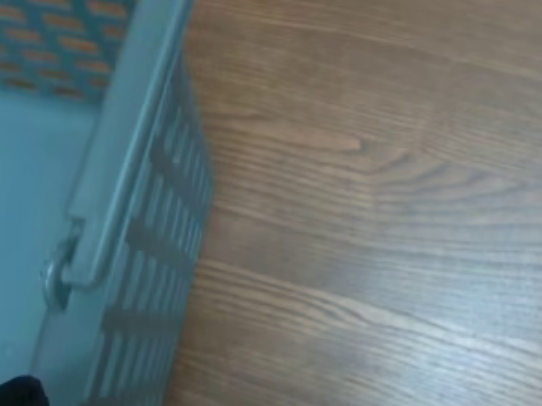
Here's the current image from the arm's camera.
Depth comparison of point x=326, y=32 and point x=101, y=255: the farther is point x=326, y=32.
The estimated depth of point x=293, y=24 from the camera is 19.8 in.
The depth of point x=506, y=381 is 16.3 in.
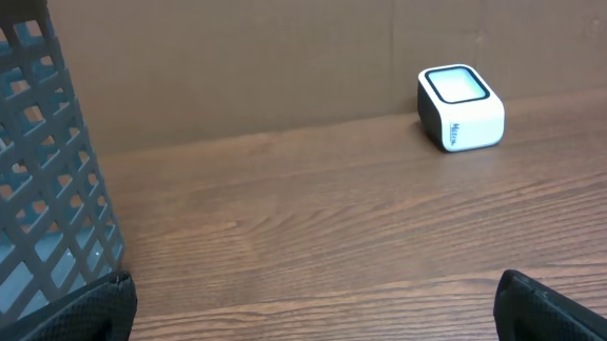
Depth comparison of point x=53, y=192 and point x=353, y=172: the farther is point x=353, y=172.
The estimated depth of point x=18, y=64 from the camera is 8.0 in.
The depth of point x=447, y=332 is 10.1 in.
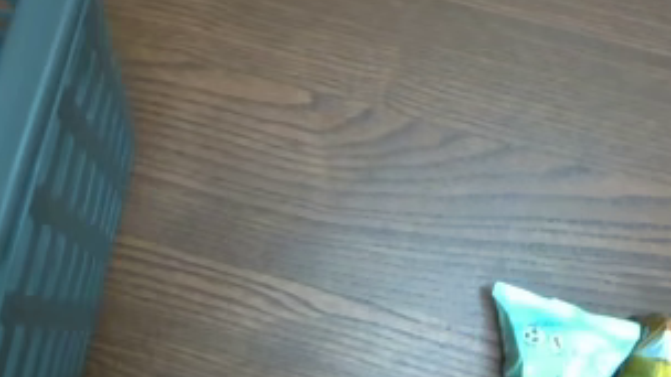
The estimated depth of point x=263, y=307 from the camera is 17.4 in.
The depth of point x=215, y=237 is 17.7 in.
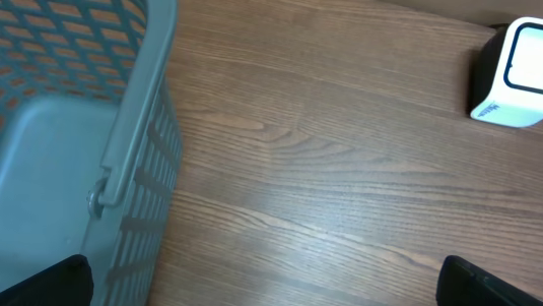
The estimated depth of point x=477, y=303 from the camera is 2.9 in.
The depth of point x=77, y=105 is 17.9 in.
